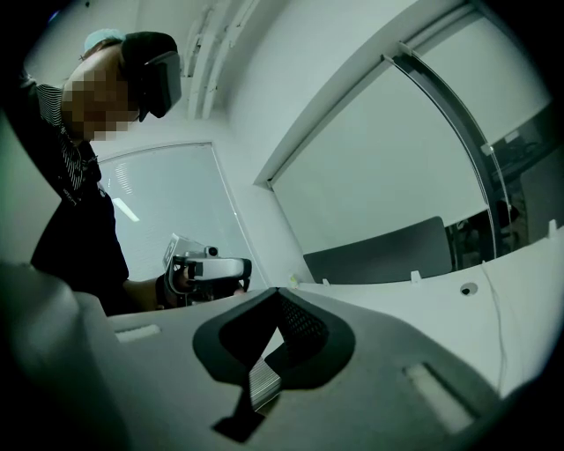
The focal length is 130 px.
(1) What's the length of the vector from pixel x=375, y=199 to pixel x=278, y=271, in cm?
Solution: 87
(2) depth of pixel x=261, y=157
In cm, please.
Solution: 100
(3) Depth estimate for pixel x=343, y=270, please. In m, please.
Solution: 0.70
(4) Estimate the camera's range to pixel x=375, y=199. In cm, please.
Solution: 61
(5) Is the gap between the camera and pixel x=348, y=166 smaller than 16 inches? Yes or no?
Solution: No
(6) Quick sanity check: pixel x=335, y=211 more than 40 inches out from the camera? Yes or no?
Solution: No
